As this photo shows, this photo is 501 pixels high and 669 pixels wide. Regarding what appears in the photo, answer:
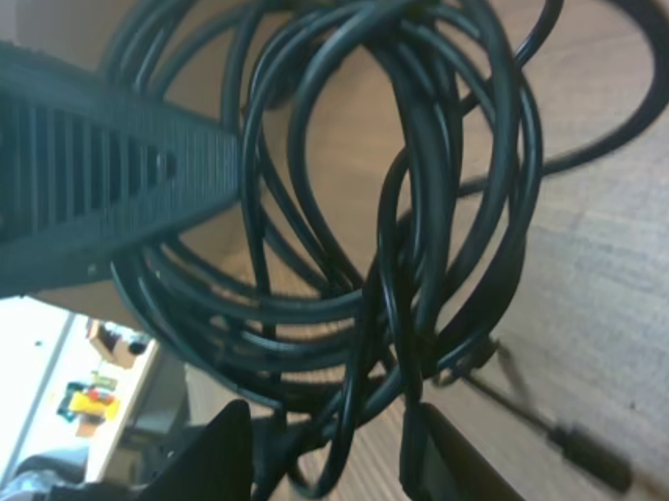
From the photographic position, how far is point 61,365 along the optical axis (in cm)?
228.1

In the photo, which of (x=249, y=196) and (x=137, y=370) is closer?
(x=249, y=196)

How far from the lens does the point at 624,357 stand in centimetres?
20.3

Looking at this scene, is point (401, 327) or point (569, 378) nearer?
point (401, 327)

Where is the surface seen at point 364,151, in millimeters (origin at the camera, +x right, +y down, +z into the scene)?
(31, -103, 523)

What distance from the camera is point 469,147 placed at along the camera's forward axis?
355 millimetres

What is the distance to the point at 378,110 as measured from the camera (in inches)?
20.83

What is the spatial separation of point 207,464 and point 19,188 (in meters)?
0.080

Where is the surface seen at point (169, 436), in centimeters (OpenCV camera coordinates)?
(-73.0, 82.4, 226.8)

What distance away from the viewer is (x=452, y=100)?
10.5cm

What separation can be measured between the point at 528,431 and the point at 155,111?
0.208 m

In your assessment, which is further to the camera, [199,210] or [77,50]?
[77,50]

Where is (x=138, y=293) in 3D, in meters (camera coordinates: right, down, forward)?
(-0.048, 0.010, 0.124)

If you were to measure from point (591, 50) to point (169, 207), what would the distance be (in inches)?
10.53

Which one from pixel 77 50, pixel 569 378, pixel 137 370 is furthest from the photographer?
pixel 137 370

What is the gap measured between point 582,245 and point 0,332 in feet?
8.345

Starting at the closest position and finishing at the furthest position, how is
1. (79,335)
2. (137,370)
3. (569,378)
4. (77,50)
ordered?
(569,378) < (77,50) < (137,370) < (79,335)

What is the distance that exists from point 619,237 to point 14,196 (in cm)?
22.8

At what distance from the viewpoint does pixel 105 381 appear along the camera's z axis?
7.380 feet

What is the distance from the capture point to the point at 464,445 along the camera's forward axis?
7.4cm

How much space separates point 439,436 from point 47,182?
0.096m

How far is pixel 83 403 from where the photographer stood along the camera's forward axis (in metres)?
2.224

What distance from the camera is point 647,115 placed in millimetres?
223
